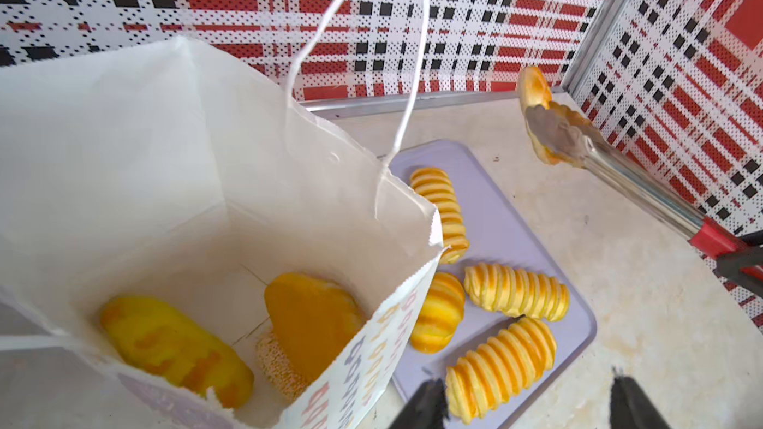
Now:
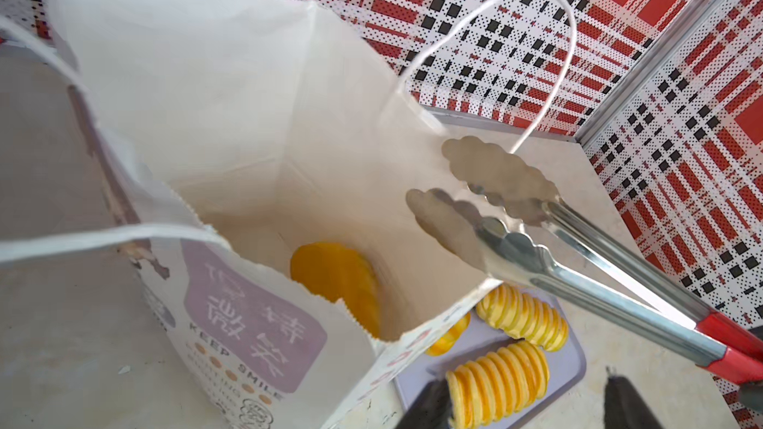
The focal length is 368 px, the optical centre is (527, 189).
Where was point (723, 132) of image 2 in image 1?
[715, 44]
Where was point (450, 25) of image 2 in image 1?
[391, 5]
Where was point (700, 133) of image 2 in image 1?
[690, 51]
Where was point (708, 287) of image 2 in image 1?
[723, 213]
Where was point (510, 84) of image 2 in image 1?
[476, 49]
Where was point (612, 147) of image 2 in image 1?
[602, 88]
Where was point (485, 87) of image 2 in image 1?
[450, 59]
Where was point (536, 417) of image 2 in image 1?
[550, 386]
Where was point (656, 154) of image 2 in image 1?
[648, 85]
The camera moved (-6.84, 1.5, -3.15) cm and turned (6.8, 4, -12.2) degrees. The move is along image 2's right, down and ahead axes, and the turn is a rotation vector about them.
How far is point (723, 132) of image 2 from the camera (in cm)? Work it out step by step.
Same point in image 1: (715, 44)
Lens distortion: small, but non-square pixels can throw off triangulation
Depth ≈ 76.1 cm
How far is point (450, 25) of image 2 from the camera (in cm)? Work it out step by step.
Same point in image 1: (391, 5)
Lens distortion: small, but non-square pixels can throw off triangulation
Depth ≈ 61.9 cm
